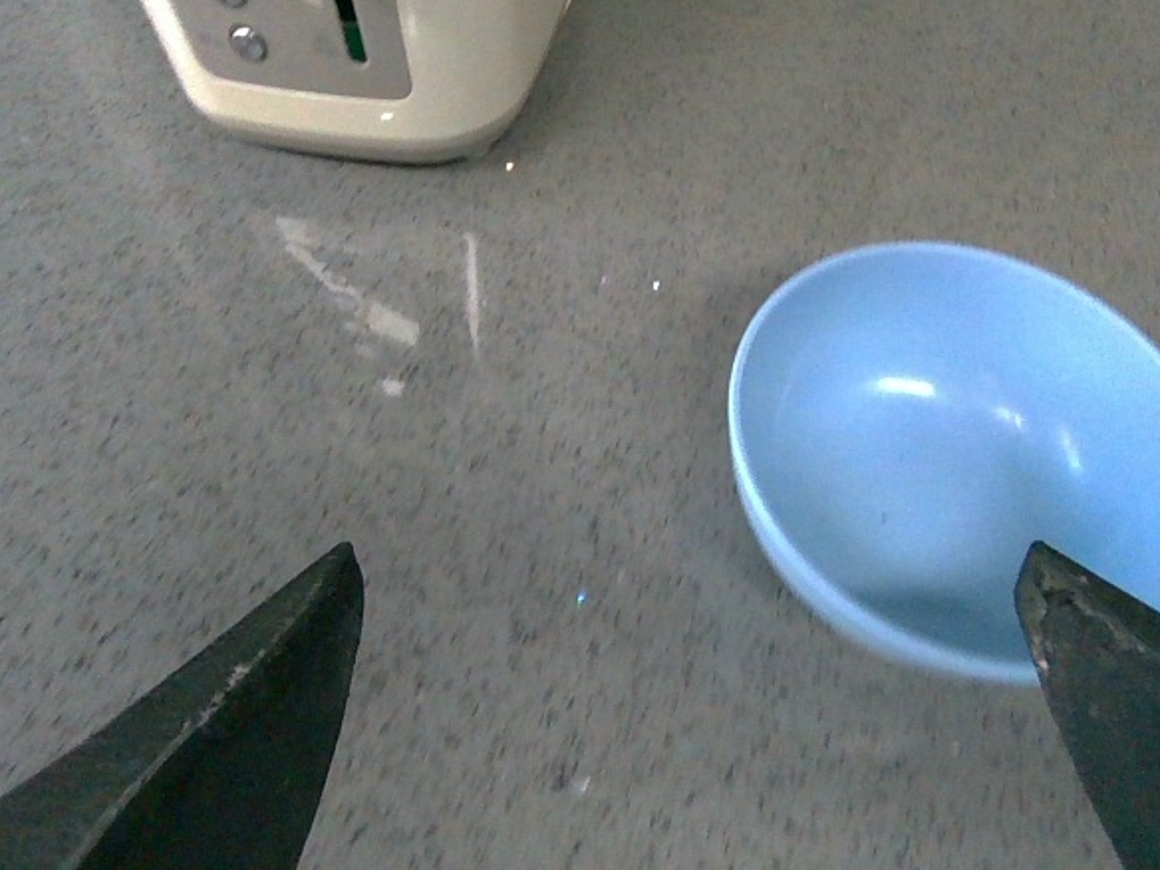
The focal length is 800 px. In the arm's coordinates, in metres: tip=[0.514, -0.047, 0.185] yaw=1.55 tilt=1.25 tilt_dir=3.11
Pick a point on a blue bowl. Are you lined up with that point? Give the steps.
Blue bowl: pixel (944, 408)
Going straight down, the gripper lands at: (611, 836)
Error right in the picture ≈ 0.110 m
Error up in the picture ≈ 0.125 m
Picture right, in the arm's axes = (cos(yaw), sin(yaw)) = (cos(1.55), sin(1.55)) = (0.021, 1.000)
Picture up, in the arm's axes = (-sin(yaw), cos(yaw)) = (-1.000, 0.021)
Move = error right × picture right + error up × picture up = 0.110 × (0.021, 1.000) + 0.125 × (-1.000, 0.021) = (-0.123, 0.113) m
Goal = tip + move = (0.514, -0.047) + (-0.123, 0.113) = (0.391, 0.066) m
Distance to move = √((-0.123)² + 0.113²) = 0.167 m
Lined up (within 0.02 m)? 0.167 ≥ 0.02, so no
